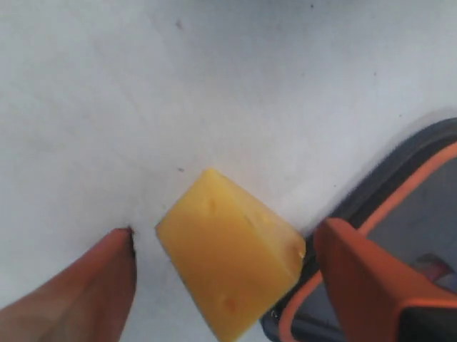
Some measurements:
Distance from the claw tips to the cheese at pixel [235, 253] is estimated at 0.5 in.
